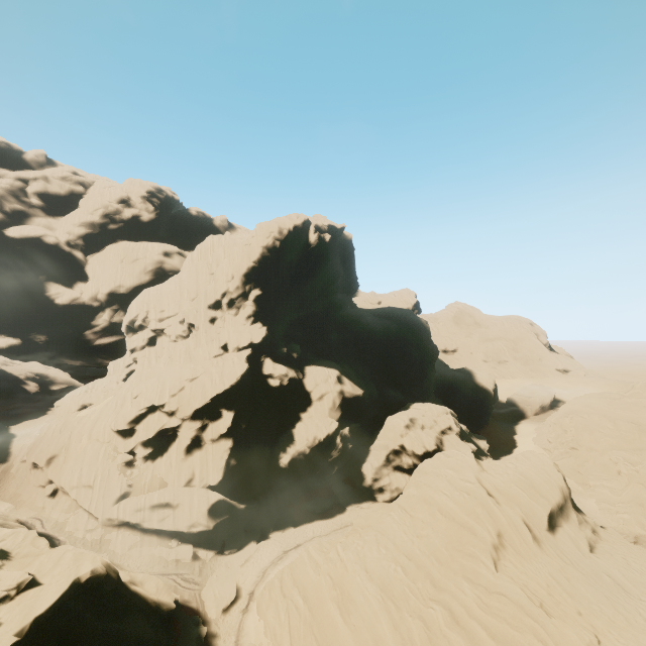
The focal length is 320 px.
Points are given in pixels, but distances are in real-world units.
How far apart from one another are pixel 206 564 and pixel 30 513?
21.3 metres

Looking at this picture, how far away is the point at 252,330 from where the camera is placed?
48.4m

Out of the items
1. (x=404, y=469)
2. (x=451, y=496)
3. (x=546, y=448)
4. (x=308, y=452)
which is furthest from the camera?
(x=546, y=448)

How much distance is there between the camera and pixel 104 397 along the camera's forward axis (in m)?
53.8

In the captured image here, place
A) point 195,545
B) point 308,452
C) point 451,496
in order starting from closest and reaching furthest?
point 451,496, point 195,545, point 308,452

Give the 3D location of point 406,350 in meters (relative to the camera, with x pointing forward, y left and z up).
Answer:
(63.84, -16.46, -5.49)

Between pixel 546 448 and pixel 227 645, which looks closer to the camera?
pixel 227 645

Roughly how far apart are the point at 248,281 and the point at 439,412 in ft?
116

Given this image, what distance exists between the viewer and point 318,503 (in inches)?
1729

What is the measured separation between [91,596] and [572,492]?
56.4 m

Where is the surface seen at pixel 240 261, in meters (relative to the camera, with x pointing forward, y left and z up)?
(49.34, 12.57, 9.33)

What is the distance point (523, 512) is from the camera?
81.9 ft

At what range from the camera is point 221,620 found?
28.2 meters

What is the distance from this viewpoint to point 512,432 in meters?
66.2

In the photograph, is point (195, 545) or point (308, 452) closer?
point (195, 545)

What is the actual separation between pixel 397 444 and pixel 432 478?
16258 millimetres

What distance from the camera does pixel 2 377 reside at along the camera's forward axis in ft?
202

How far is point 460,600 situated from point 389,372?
4384cm

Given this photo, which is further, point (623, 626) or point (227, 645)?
point (227, 645)

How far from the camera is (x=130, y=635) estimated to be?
803 inches

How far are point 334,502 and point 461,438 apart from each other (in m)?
21.2

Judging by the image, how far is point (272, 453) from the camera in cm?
4241

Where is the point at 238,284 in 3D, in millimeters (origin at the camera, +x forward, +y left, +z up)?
(49188, 12835, 5918)
